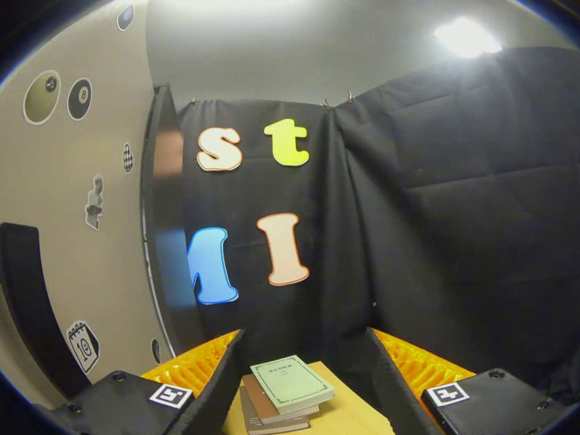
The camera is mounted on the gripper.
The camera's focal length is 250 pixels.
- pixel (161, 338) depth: 28.8 cm.
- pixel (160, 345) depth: 27.4 cm.
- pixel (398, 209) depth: 83.5 cm.
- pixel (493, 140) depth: 51.6 cm.
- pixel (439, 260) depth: 67.7 cm.
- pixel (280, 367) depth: 61.2 cm.
